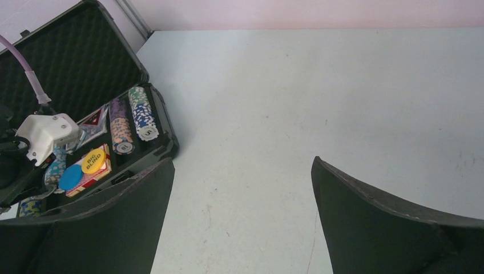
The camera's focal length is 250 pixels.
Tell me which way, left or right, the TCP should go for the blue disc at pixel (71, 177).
Easy: left.
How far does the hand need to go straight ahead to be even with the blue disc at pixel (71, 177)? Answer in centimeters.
Approximately 14.4 cm.
